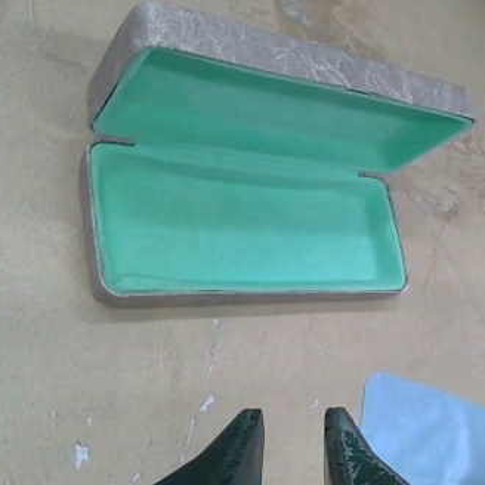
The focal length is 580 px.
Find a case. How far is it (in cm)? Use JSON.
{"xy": [244, 148], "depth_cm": 26.1}
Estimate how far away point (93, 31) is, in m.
0.252
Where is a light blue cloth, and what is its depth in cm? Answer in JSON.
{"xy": [463, 453], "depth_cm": 32.9}
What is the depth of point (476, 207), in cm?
38.7
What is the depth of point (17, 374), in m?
0.206
